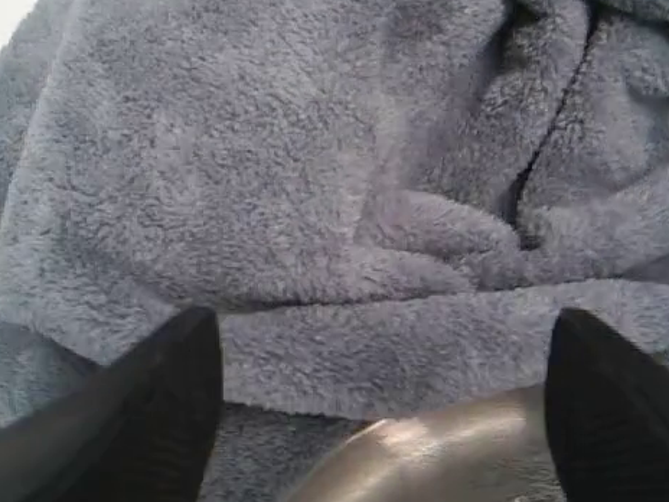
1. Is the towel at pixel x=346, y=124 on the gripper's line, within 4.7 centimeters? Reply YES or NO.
YES
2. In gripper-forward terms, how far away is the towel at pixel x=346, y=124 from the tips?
3.6 inches
